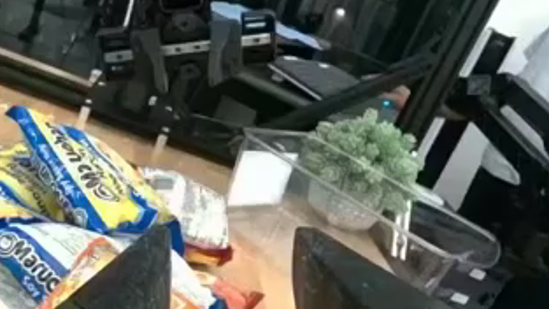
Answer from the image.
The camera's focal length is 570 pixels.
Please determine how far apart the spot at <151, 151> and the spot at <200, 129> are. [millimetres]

around 113 mm

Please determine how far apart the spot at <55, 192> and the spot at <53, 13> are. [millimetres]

around 3153 mm

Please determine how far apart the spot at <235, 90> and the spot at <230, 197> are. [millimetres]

around 546 mm

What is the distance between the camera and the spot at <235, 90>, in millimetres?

around 1161 mm

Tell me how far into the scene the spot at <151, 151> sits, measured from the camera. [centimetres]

around 70.6 cm

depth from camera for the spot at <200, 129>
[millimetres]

around 802 mm

